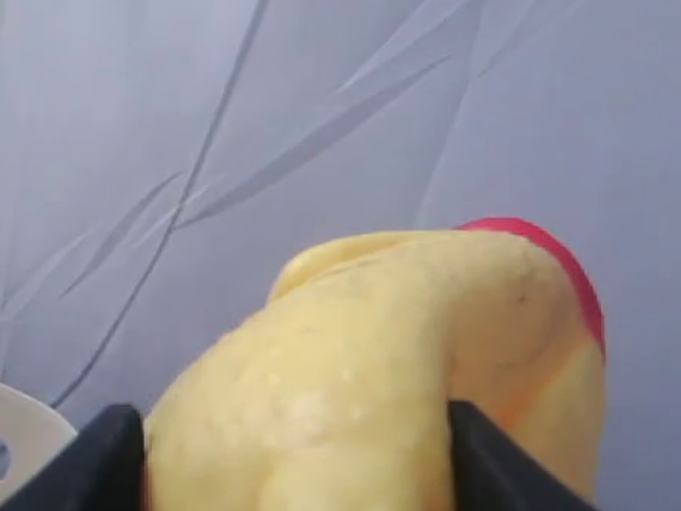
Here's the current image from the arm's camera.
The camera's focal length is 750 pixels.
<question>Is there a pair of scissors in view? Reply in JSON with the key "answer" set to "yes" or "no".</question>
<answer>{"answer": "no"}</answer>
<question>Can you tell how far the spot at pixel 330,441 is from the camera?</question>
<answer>9.4 centimetres.</answer>
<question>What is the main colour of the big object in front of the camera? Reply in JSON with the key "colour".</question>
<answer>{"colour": "yellow"}</answer>
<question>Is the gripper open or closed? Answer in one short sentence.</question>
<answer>The gripper is partly open, with an object between its fingers.</answer>
